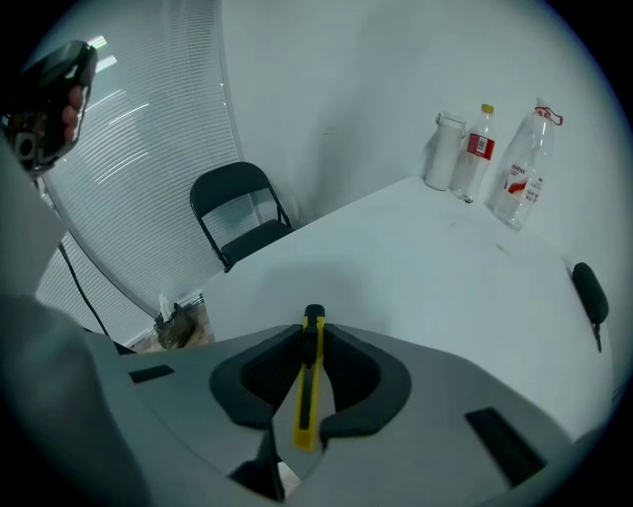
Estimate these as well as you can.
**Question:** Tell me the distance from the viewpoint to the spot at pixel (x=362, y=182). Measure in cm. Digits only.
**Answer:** 59.3

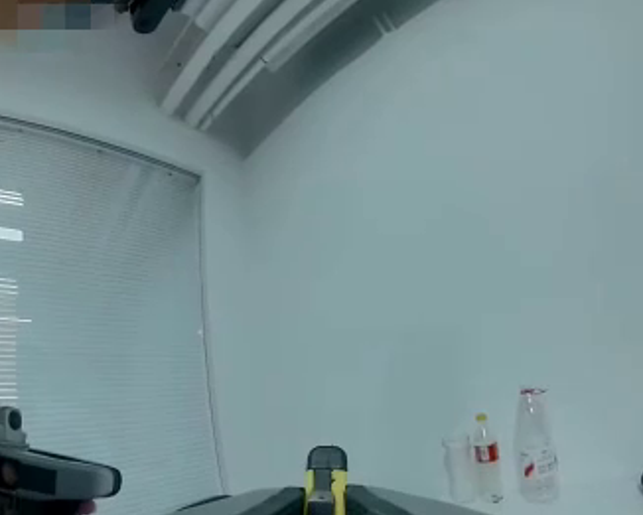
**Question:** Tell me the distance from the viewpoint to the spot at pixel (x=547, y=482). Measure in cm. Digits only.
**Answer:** 47.7

